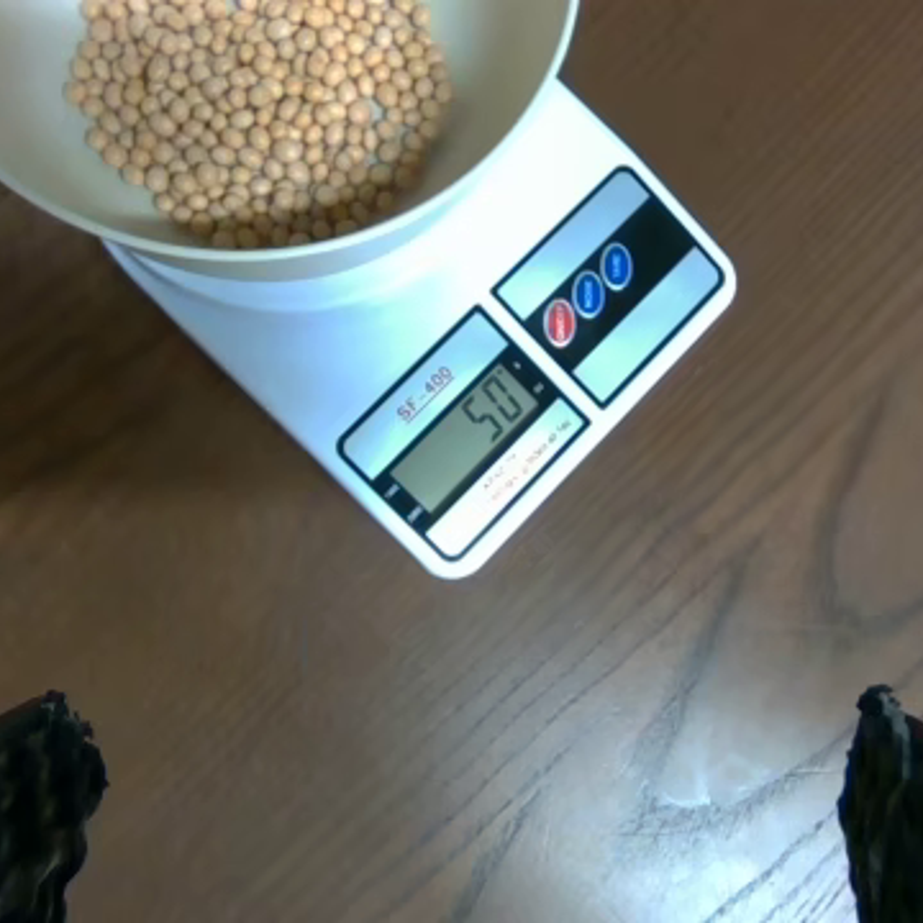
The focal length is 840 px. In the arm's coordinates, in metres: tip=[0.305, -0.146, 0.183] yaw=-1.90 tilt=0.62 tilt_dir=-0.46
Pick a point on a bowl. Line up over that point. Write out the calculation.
Bowl: pixel (519, 62)
Spot straight below the gripper: (420, 650)
Gap right in the picture ≈ 0.020 m
Gap up in the picture ≈ 0.161 m
Picture right, in the arm's axes = (cos(yaw), sin(yaw)) = (cos(-1.90), sin(-1.90)) = (-0.323, -0.946)
Picture up, in the arm's axes = (-sin(yaw), cos(yaw)) = (0.946, -0.323)
Move = gap right × picture right + gap up × picture up = 0.020 × (-0.323, -0.946) + 0.161 × (0.946, -0.323) = (0.146, -0.071) m
Goal = tip + move = (0.305, -0.146) + (0.146, -0.071) = (0.451, -0.217) m
Distance to move = √(0.146² + (-0.071)²) = 0.162 m
Lined up already (within 0.02 m)? 0.162 ≥ 0.02, so no
